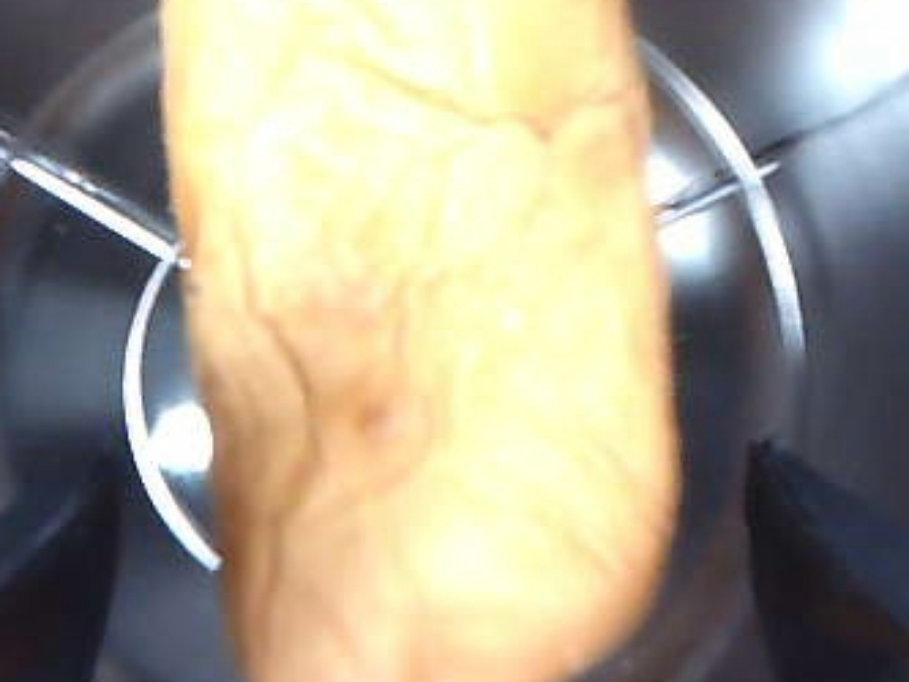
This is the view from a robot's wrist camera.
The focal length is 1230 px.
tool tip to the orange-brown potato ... 2.8 centimetres.
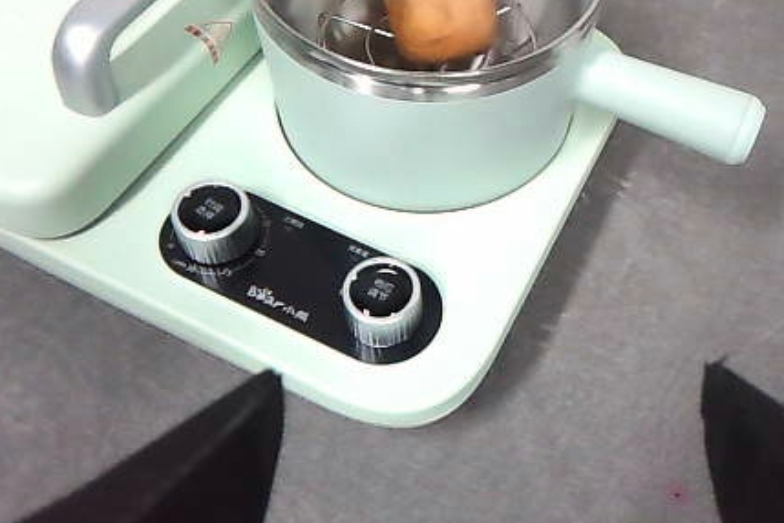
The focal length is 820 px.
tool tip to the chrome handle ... 30.4 centimetres.
